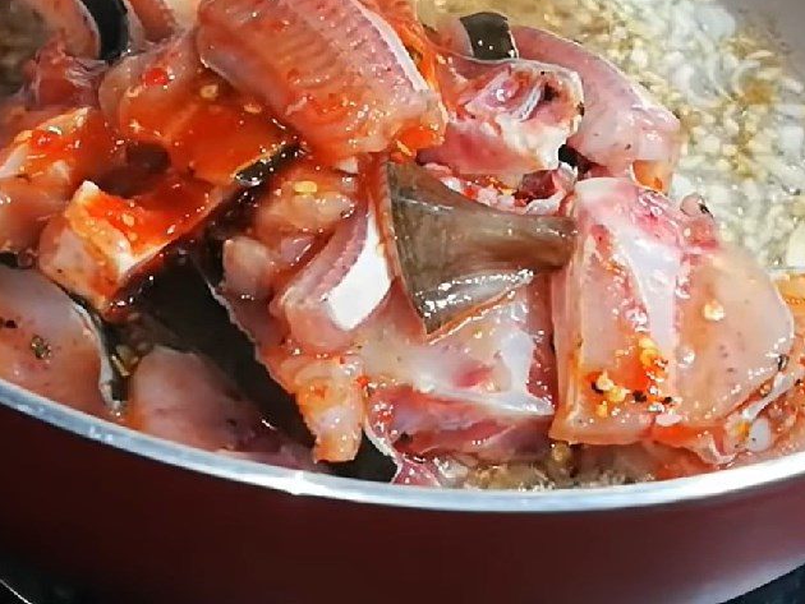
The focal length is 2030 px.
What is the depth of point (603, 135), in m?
0.606
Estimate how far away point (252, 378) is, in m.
0.543
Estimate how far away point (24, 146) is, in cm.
56.7
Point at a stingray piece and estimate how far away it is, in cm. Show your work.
Position in the image: (463, 247)
Edges: (389, 226), (562, 264)
Size in pixels = sqrt((562 - 389)**2 + (264 - 226)**2) = 177 px
True size ~ 4.8 cm
Distance = focal length * true size / size in pixels = 2030 * 4.8 / 177 = 55.1 cm
